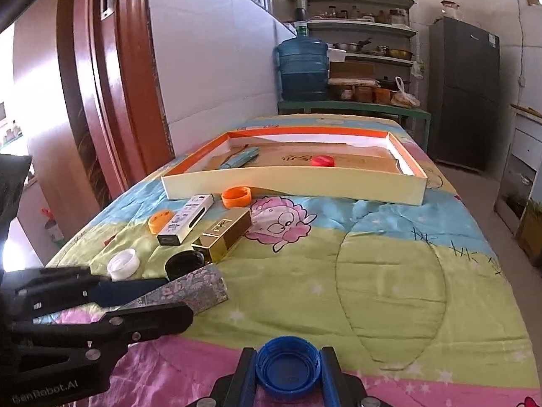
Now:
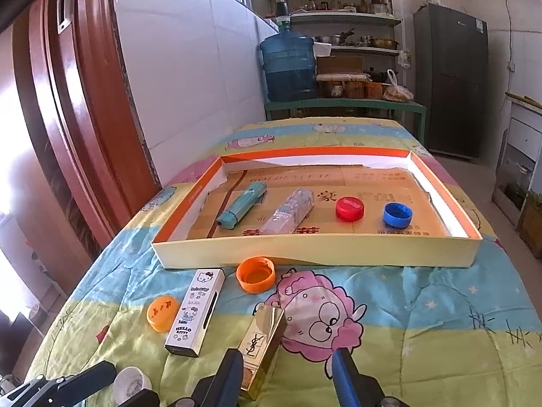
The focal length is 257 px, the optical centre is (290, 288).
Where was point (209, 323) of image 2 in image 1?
[195, 226]
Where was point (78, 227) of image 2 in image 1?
[97, 187]
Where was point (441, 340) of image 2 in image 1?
[379, 241]
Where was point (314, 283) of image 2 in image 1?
[280, 203]
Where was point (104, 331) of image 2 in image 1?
[111, 238]
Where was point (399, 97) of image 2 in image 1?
[405, 103]
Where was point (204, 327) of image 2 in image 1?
[190, 226]
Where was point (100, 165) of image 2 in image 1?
[126, 130]
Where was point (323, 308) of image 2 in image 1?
[282, 216]
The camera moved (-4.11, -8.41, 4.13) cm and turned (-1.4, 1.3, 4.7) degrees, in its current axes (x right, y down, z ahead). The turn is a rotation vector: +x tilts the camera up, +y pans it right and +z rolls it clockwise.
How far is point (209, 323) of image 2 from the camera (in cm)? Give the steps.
In image 1: (195, 226)
Lens distortion: too large to triangulate
Depth by eye ≈ 18.5 cm
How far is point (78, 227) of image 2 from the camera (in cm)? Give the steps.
In image 1: (97, 187)
Lens distortion: too large to triangulate
Depth by eye ≈ 38.9 cm
